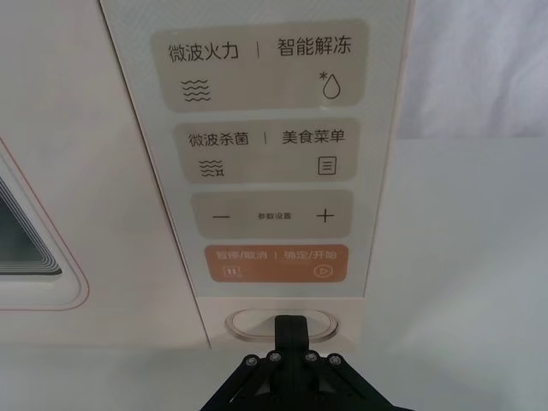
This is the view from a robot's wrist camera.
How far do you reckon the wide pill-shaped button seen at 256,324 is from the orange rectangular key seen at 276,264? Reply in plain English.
Estimated: 4.6 cm.

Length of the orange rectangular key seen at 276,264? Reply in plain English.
Looks like 5.8 cm.

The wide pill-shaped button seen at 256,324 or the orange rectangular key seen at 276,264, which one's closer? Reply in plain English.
The orange rectangular key is closest.

